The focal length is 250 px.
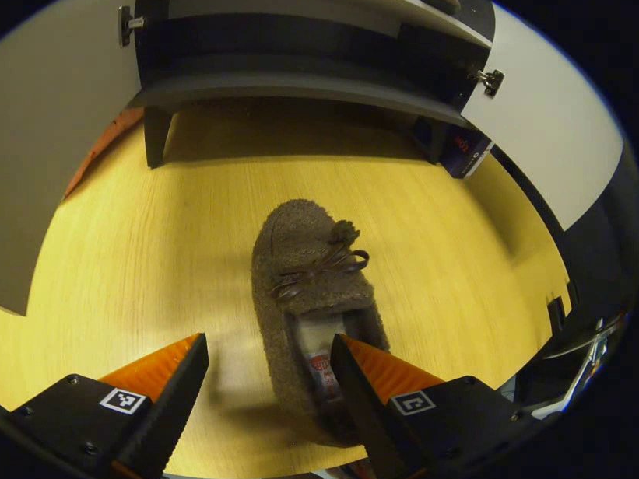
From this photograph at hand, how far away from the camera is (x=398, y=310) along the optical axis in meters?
0.26

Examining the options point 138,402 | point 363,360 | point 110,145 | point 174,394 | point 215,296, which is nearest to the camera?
point 138,402

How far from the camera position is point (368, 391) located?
9.0cm

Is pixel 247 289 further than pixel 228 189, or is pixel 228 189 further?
pixel 228 189

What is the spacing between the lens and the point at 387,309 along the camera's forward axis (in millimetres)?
255

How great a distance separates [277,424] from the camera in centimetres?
16.2

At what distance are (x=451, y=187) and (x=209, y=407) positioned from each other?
48.1 centimetres

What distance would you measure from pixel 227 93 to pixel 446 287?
1.155 feet

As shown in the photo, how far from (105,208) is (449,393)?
37.1cm

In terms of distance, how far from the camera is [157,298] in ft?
0.63

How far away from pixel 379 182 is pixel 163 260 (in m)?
0.30

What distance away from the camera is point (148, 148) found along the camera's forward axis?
24.6 centimetres

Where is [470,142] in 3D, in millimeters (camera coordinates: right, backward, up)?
(269, -342, 183)

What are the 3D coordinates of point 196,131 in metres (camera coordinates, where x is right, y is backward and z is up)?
(-0.189, -0.330, 0.202)

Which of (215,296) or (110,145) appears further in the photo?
(110,145)

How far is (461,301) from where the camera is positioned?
11.08 inches

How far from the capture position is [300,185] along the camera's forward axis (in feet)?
1.01

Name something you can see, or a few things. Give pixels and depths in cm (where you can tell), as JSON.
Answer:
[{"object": "brown fuzzy shoe", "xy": [310, 282]}, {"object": "small box", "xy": [466, 154], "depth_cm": 35.8}, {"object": "shoe cabinet", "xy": [279, 85], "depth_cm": 21.2}, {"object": "wooden floor", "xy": [124, 266], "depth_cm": 19.8}]
